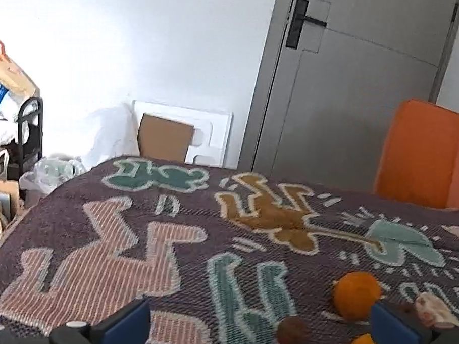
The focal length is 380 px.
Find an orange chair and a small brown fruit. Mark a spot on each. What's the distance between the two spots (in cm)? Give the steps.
Orange chair: pixel (450, 162), depth: about 83.9 cm
Small brown fruit: pixel (291, 333), depth: about 25.0 cm
Difference across the image: about 48.8 cm
Depth difference = 83.9 - 25.0 = 58.9 cm
Total distance = sqrt(difference across the image^2 + depth difference^2) = sqrt(48.8^2 + 58.9^2) = 76.5 cm
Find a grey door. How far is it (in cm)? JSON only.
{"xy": [370, 3], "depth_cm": 146.8}
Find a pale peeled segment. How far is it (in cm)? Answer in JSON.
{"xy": [431, 309], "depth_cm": 30.7}
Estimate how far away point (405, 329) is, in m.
0.109
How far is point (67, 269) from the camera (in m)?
0.267
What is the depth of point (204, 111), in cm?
162.6
